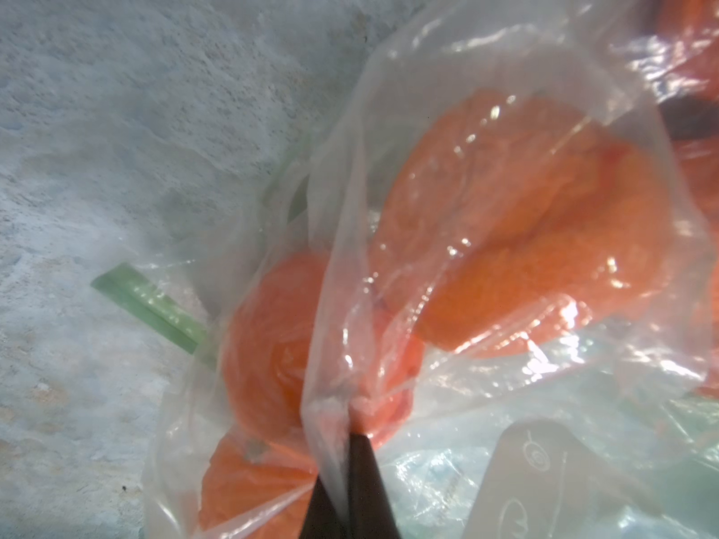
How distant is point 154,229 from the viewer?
4.79 inches

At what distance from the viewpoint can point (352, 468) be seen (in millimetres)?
78

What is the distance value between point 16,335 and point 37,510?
11.0cm

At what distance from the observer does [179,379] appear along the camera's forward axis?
14.8cm

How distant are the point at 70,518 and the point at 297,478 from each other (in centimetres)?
17.7

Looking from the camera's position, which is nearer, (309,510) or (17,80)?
(309,510)

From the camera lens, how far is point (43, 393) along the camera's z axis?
5.42 inches

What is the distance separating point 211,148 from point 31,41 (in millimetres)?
60

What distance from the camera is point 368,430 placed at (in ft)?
0.31

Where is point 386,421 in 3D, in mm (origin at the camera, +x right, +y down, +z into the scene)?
(8, 47, 99)

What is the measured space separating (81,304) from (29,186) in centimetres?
4.8

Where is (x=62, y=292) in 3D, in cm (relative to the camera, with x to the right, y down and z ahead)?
(-12.8, 0.9, 12.4)

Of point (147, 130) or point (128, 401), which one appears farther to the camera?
point (128, 401)

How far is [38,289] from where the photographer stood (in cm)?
12.2

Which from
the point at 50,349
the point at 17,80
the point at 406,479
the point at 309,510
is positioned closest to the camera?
the point at 309,510

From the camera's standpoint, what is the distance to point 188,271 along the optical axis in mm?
130

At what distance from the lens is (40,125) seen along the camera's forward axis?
0.339 ft

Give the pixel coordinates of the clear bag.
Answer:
(386, 116)
